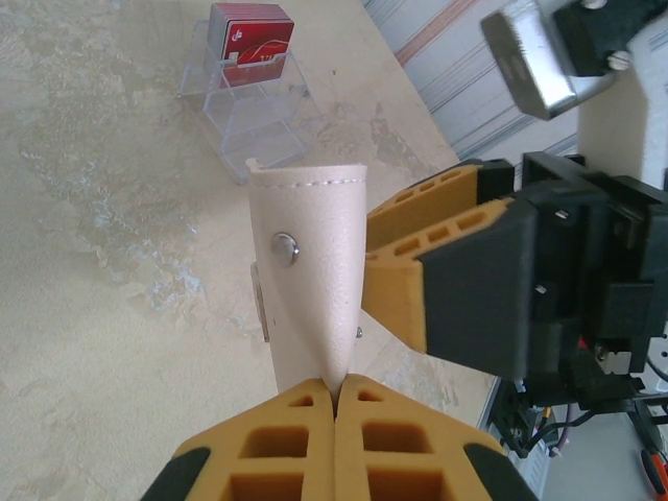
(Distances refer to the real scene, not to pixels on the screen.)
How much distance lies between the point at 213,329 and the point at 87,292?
0.086 metres

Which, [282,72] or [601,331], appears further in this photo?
[282,72]

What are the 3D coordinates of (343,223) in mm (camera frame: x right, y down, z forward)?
(3, -5, 80)

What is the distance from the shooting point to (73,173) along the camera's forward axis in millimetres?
272

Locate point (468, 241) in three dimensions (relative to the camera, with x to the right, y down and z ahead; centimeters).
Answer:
(4.3, -0.2, 12.5)

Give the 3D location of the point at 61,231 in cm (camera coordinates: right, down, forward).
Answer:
(-16.9, -1.0, 25.3)

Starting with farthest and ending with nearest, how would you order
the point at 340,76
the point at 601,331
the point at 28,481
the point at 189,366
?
the point at 340,76 → the point at 189,366 → the point at 28,481 → the point at 601,331

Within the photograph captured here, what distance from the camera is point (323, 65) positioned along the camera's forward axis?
0.539 m

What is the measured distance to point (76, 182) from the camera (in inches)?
10.66

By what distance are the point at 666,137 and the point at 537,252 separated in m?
0.057

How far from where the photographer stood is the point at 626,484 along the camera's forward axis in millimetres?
665

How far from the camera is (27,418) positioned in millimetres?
209

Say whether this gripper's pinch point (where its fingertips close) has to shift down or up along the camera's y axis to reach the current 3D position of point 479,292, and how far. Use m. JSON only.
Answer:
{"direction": "up", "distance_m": 0.020}

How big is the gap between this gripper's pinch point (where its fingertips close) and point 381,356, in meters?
0.318

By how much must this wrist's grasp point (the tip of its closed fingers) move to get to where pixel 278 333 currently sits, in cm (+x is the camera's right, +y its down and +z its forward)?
(-1.3, -1.5, -0.1)

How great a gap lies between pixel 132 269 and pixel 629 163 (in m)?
0.276

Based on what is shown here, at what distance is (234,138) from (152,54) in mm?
98

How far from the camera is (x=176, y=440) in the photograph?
0.251 meters

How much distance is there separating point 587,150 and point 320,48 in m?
0.468

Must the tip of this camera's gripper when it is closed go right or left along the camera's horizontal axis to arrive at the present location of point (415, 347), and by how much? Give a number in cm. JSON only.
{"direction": "right", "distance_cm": 2.9}

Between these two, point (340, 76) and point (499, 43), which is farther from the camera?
point (340, 76)

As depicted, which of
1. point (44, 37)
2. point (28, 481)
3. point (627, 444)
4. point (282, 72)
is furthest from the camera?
point (627, 444)

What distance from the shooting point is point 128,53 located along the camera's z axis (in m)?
0.339

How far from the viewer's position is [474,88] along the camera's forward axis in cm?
71.6

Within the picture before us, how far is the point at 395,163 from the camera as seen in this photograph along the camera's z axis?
0.566 m

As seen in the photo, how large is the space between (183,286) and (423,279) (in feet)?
0.693
